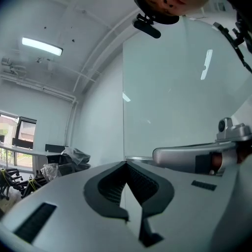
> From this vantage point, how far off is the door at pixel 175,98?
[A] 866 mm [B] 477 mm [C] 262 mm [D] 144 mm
[C]
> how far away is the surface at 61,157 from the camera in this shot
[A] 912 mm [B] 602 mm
[A]
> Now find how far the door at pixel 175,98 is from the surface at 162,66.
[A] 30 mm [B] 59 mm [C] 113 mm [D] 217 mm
[D]
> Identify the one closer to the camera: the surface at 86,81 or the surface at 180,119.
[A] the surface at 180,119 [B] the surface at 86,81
[A]
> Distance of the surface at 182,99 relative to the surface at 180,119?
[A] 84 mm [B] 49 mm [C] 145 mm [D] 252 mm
[A]
